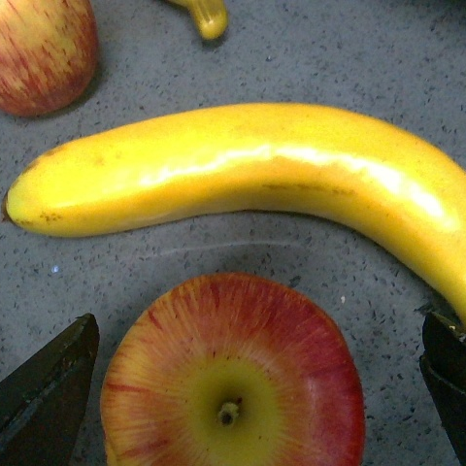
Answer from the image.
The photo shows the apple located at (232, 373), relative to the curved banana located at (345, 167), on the left.
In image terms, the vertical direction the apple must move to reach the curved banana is up.
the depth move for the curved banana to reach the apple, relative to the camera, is closer
